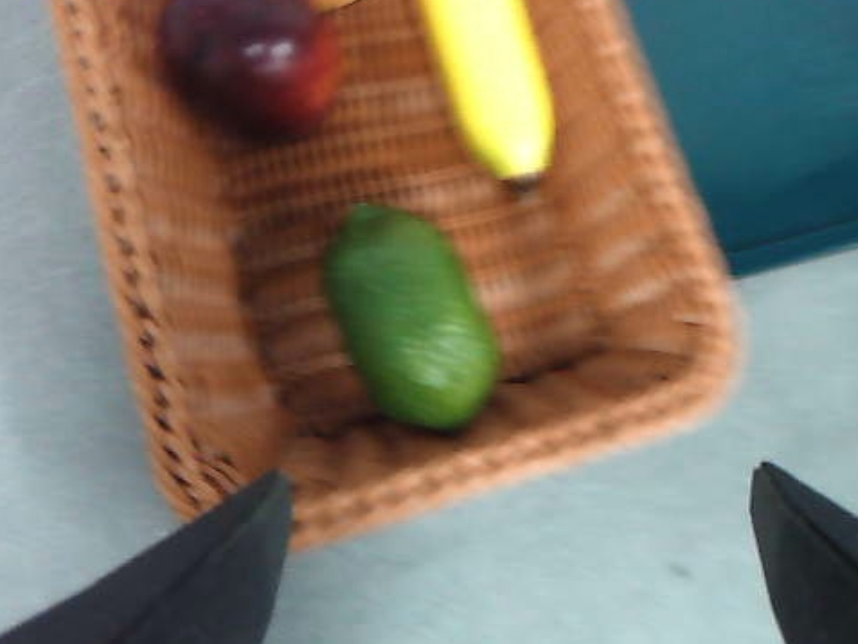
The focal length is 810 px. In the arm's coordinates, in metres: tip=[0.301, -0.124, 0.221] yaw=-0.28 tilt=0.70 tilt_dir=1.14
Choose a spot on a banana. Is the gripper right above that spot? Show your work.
Banana: pixel (473, 26)
Spot straight below the gripper: (463, 541)
Offset right in the picture: about -0.003 m
Offset up in the picture: about 0.183 m
Picture right, in the arm's axes = (cos(yaw), sin(yaw)) = (cos(-0.28), sin(-0.28)) = (0.961, -0.276)
Picture up, in the arm's axes = (-sin(yaw), cos(yaw)) = (0.276, 0.961)
Move = offset right * picture right + offset up * picture up = -0.003 * (0.961, -0.276) + 0.183 * (0.276, 0.961) = (0.048, 0.177) m
Goal = tip + move = (0.301, -0.124) + (0.048, 0.177) = (0.349, 0.053) m
Distance to move = sqrt(0.048^2 + 0.177^2) = 0.183 m
Lined up (within 0.02 m)? 0.183 >= 0.02, so no
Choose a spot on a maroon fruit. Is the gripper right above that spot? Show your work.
Maroon fruit: pixel (250, 47)
Spot straight below the gripper: (463, 541)
Offset right in the picture: about -0.078 m
Offset up in the picture: about 0.156 m
Picture right, in the arm's axes = (cos(yaw), sin(yaw)) = (cos(-0.28), sin(-0.28)) = (0.961, -0.276)
Picture up, in the arm's axes = (-sin(yaw), cos(yaw)) = (0.276, 0.961)
Move = offset right * picture right + offset up * picture up = -0.078 * (0.961, -0.276) + 0.156 * (0.276, 0.961) = (-0.032, 0.171) m
Goal = tip + move = (0.301, -0.124) + (-0.032, 0.171) = (0.269, 0.047) m
Distance to move = sqrt((-0.032)^2 + 0.171^2) = 0.174 m
Lined up (within 0.02 m)? 0.174 >= 0.02, so no
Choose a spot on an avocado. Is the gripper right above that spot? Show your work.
Avocado: pixel (411, 317)
Spot straight below the gripper: (463, 541)
Offset right in the picture: about -0.023 m
Offset up in the picture: about 0.067 m
Picture right, in the arm's axes = (cos(yaw), sin(yaw)) = (cos(-0.28), sin(-0.28)) = (0.961, -0.276)
Picture up, in the arm's axes = (-sin(yaw), cos(yaw)) = (0.276, 0.961)
Move = offset right * picture right + offset up * picture up = -0.023 * (0.961, -0.276) + 0.067 * (0.276, 0.961) = (-0.004, 0.071) m
Goal = tip + move = (0.301, -0.124) + (-0.004, 0.071) = (0.297, -0.053) m
Distance to move = sqrt((-0.004)^2 + 0.071^2) = 0.071 m
Lined up (within 0.02 m)? 0.071 >= 0.02, so no
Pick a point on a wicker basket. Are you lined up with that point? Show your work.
Wicker basket: pixel (134, 310)
Spot straight below the gripper: (463, 541)
Offset right in the picture: about -0.108 m
Offset up in the picture: about 0.067 m
Picture right, in the arm's axes = (cos(yaw), sin(yaw)) = (cos(-0.28), sin(-0.28)) = (0.961, -0.276)
Picture up, in the arm's axes = (-sin(yaw), cos(yaw)) = (0.276, 0.961)
Move = offset right * picture right + offset up * picture up = -0.108 * (0.961, -0.276) + 0.067 * (0.276, 0.961) = (-0.085, 0.094) m
Goal = tip + move = (0.301, -0.124) + (-0.085, 0.094) = (0.216, -0.030) m
Distance to move = sqrt((-0.085)^2 + 0.094^2) = 0.127 m
Lined up (within 0.02 m)? 0.127 >= 0.02, so no
